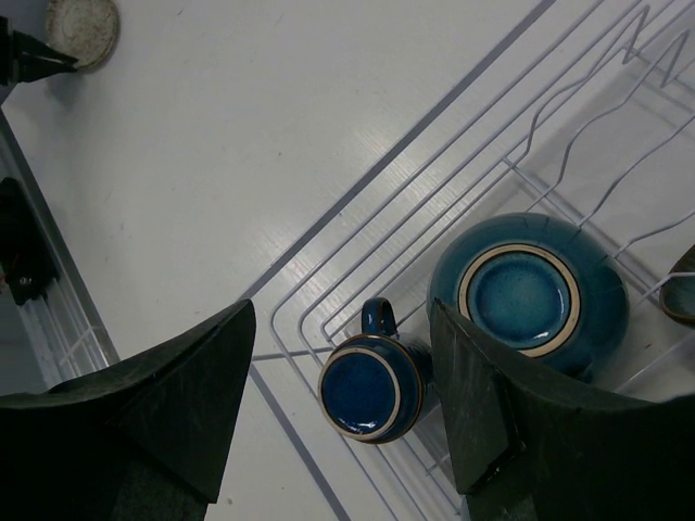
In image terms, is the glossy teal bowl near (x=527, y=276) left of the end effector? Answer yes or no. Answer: no
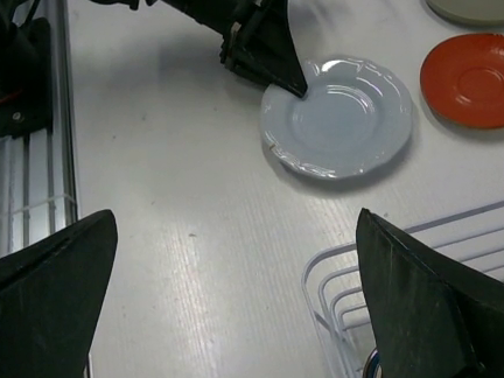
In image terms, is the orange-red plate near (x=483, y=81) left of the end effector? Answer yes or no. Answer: no
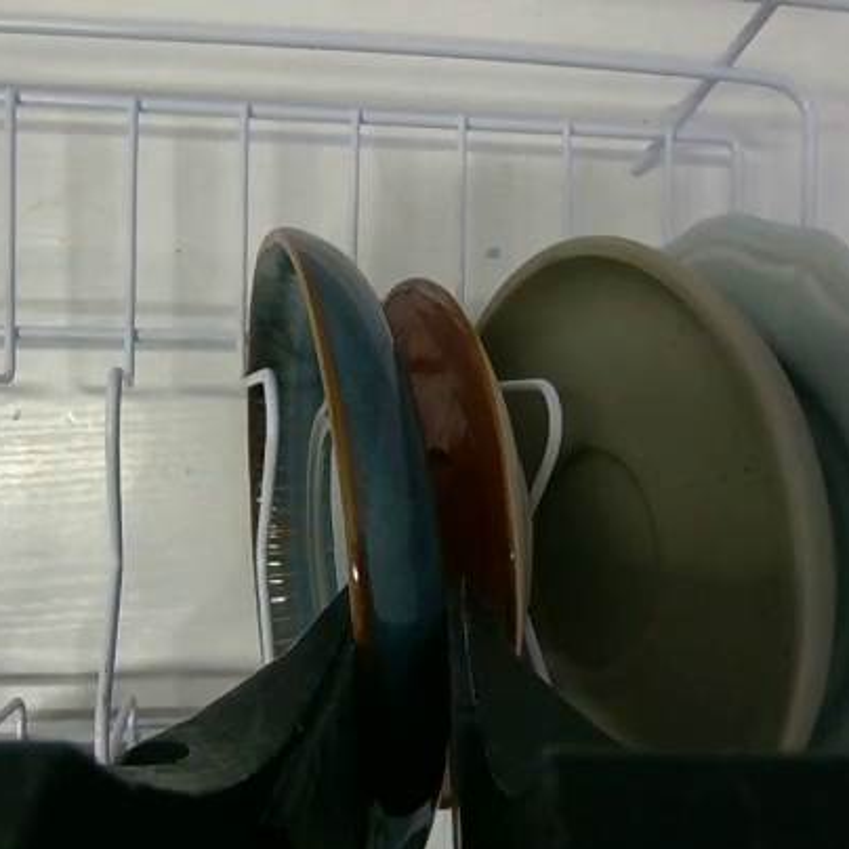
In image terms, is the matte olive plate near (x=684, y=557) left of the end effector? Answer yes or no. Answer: no
